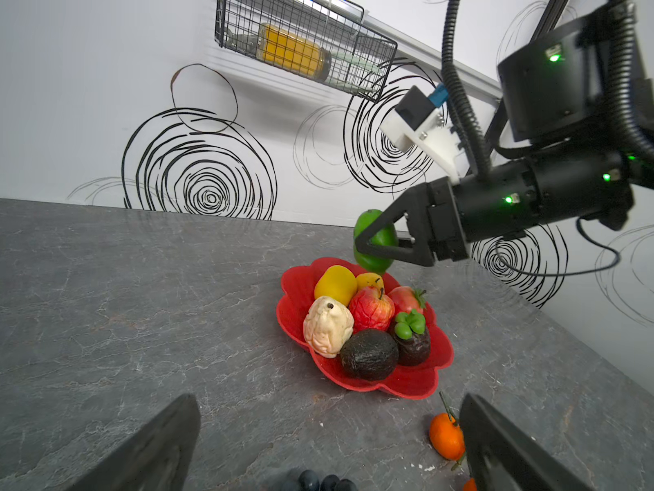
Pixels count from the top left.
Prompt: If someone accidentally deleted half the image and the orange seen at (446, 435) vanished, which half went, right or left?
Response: right

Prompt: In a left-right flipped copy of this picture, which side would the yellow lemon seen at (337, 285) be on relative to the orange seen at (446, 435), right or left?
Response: right

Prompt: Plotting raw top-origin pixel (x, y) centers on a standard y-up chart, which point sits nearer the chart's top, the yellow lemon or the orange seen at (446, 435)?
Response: the orange

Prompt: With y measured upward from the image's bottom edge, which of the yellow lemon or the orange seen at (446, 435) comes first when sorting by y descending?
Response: the yellow lemon

